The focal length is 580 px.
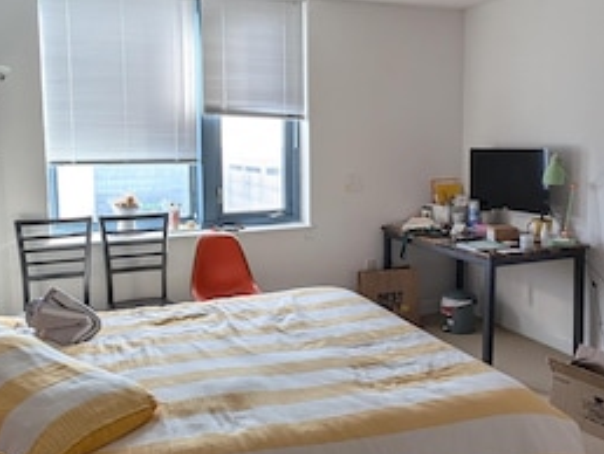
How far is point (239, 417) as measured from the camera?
5.70ft

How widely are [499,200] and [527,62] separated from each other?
0.98 metres

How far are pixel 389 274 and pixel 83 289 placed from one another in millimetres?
2161

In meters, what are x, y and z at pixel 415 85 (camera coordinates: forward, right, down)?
(4.49, 0.88, -1.13)

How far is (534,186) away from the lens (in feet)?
12.7

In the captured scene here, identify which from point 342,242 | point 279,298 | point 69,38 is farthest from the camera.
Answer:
point 342,242

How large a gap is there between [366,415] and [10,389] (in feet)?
3.26

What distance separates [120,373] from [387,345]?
102 cm

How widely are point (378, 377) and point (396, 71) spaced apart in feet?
9.73

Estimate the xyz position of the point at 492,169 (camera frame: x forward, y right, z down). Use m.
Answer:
(4.17, 1.36, -0.43)

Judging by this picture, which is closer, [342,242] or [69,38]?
[69,38]

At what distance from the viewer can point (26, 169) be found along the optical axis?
11.5ft

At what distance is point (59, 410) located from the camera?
1.51 meters

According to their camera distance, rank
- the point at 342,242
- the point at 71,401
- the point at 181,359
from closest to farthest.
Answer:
the point at 71,401, the point at 181,359, the point at 342,242

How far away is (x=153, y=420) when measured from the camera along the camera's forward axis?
1.69m

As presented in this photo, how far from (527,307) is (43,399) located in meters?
3.59

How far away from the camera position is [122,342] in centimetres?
235

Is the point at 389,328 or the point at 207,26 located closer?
the point at 389,328

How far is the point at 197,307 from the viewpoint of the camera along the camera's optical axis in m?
2.80

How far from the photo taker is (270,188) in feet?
14.3

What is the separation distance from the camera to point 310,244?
4304 mm

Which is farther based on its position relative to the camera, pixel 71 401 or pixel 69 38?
pixel 69 38

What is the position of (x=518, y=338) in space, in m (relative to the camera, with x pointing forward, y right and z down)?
(4.31, 1.56, 0.79)
